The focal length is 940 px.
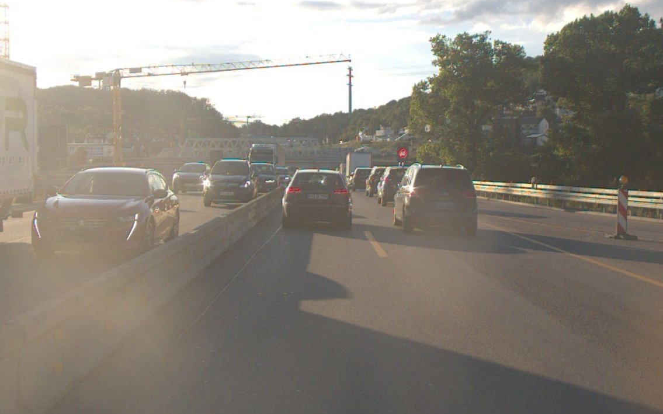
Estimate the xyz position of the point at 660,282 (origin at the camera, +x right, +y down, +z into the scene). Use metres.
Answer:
(4.59, 1.00, 13.12)

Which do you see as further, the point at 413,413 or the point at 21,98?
the point at 21,98

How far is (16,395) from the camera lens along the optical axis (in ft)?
17.5

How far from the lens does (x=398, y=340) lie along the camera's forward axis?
8.42 meters

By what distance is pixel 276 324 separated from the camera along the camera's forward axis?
925cm

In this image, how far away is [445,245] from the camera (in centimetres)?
1875

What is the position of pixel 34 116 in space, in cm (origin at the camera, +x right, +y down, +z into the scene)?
(-607, -176, 1932)

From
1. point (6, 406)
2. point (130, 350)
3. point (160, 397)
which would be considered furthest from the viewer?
point (130, 350)

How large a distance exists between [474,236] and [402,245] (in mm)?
3316

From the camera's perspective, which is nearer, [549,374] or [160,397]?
[160,397]

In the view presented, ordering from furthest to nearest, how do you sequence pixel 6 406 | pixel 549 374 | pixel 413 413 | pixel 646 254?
pixel 646 254
pixel 549 374
pixel 413 413
pixel 6 406

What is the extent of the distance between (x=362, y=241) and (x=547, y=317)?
9.60 m

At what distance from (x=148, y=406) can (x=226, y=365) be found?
1273 mm

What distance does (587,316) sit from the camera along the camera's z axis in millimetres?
9895

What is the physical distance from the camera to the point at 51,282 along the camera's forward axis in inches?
479

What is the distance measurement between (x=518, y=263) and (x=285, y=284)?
4861mm

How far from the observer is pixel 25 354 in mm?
5460

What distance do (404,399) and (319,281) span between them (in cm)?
639

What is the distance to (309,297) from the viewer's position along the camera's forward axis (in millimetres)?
11120

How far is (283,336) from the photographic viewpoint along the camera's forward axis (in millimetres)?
8614

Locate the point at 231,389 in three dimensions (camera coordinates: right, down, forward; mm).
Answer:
(-686, 1190, 6540)

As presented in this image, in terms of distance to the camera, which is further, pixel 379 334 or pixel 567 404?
pixel 379 334

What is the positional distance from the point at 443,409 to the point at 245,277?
7.39 meters
